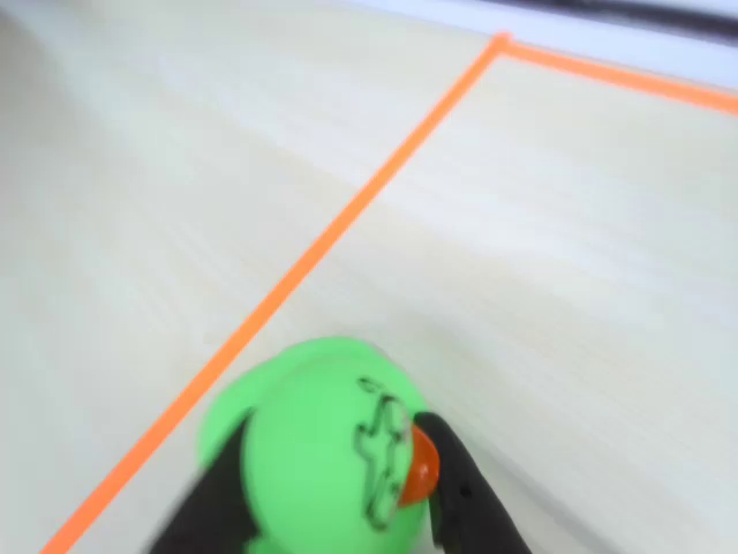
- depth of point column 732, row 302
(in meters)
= 0.13
